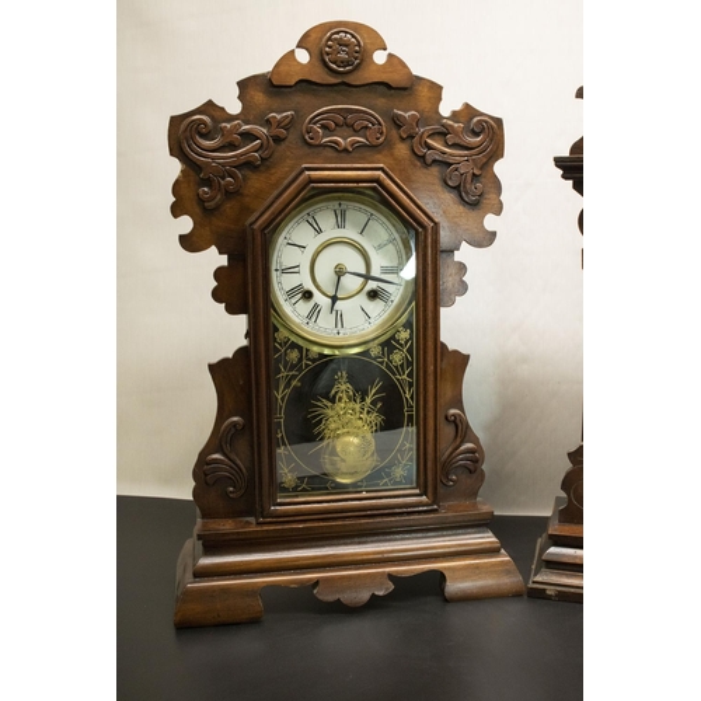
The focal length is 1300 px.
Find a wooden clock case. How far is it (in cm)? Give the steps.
Pixel: (240, 219)
Edges: (332, 597), (337, 21)
Size in pixels = √((337 - 332)² + (597 - 21)²) = 576 px
Real size ≈ 54.1 cm
Distance = focal length × real size / size in pixels = 1300 × 54.1 / 576 = 122.1 cm
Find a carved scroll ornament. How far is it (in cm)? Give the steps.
Pixel: (229, 150)
Edges: (198, 164), (293, 117)
Size in pixels = √((293 - 198)² + (164 - 117)²) = 106 px
Real size ≈ 9.9 cm
Distance = focal length × real size / size in pixels = 1300 × 9.9 / 106 = 121.4 cm
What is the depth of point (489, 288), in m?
1.55
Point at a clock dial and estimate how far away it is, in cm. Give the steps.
Pixel: (341, 271)
Edges: (321, 345), (362, 196)
Size in pixels = √((362 - 321)² + (345 - 196)²) = 155 px
Real size ≈ 14.6 cm
Distance = focal length × real size / size in pixels = 1300 × 14.6 / 155 = 122.5 cm
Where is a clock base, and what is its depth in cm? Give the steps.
Pixel: (339, 574)
Edges: (177, 588), (511, 560)
Size in pixels = √((511 - 177)² + (588 - 560)²) = 335 px
Real size ≈ 31.3 cm
Distance = focal length × real size / size in pixels = 1300 × 31.3 / 335 = 121.5 cm
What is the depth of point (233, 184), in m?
1.20
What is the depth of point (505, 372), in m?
1.55
